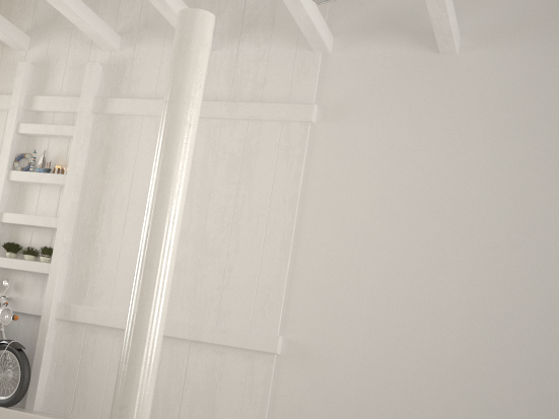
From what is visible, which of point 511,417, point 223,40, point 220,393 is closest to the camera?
point 511,417

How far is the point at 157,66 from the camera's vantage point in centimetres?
954

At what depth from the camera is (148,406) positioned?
17.5 ft

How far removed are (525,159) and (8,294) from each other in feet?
17.2

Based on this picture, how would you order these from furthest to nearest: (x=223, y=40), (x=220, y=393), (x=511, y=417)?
(x=223, y=40) > (x=220, y=393) > (x=511, y=417)

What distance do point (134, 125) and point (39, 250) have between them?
1.68m

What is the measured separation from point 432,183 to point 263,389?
2.42 m

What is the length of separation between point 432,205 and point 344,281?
1028 millimetres

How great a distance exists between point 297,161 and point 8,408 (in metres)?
3.74

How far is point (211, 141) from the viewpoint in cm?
920

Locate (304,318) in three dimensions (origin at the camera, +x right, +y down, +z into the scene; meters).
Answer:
(0.23, 1.01, 8.59)

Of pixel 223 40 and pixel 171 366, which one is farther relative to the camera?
pixel 223 40

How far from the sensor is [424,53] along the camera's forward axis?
8.85 meters

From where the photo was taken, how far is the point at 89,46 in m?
9.82

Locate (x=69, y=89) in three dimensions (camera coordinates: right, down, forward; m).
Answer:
(-2.28, -1.32, 9.77)

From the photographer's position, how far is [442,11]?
788cm

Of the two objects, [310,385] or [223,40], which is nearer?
[310,385]

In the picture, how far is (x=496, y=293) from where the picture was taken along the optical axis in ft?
27.0

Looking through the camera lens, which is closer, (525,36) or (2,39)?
(525,36)

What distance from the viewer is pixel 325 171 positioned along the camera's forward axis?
8.85 m

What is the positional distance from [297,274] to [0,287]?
10.7 feet

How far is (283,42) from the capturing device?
923 cm

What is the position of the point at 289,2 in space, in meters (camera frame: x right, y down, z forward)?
(0.07, -1.77, 8.00)
